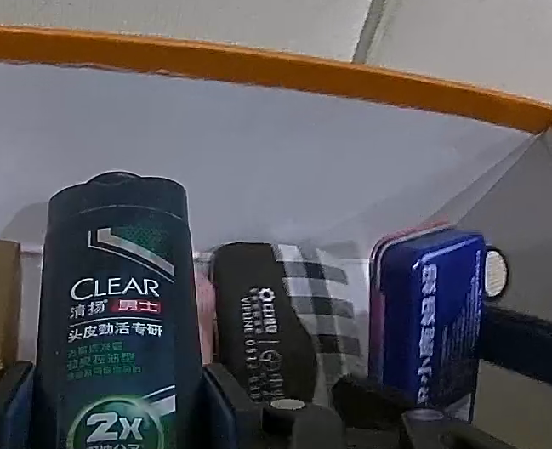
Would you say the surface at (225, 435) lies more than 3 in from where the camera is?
yes

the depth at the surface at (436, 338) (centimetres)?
17.0

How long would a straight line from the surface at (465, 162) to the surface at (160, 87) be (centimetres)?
11.8

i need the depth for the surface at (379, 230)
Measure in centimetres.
26.4

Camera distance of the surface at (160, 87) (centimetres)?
17.0

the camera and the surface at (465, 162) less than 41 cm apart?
yes

